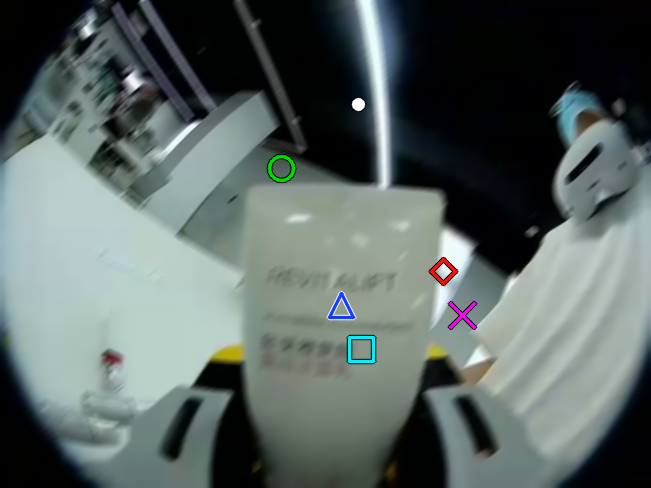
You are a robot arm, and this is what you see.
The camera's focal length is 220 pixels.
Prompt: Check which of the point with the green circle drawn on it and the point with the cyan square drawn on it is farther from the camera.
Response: point with the green circle drawn on it

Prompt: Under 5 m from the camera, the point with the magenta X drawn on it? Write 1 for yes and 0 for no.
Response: 1

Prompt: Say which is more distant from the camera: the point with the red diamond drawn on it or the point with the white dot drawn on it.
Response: point with the red diamond drawn on it

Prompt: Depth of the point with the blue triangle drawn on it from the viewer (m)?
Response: 0.05

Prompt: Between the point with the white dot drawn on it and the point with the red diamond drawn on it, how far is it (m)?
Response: 2.24

